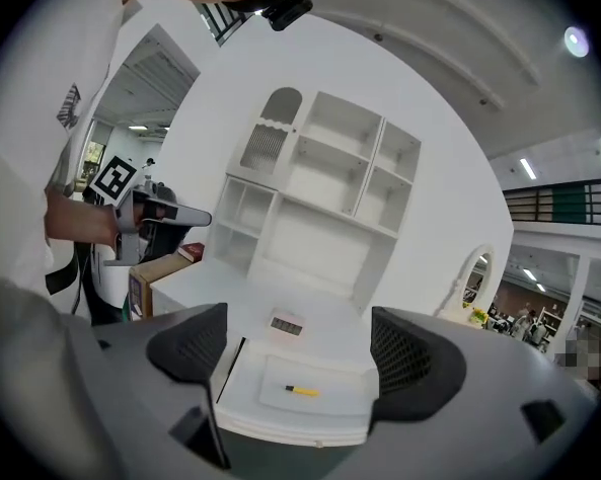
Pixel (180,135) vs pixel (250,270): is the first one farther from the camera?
Yep
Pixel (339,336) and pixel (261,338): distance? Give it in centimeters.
34.8 cm
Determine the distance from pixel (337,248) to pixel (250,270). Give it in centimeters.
58.4 cm
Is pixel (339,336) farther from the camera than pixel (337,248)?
Nope
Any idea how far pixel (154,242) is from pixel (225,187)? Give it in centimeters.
61.9 cm
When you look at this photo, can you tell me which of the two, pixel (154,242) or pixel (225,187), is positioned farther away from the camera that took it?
Pixel (225,187)
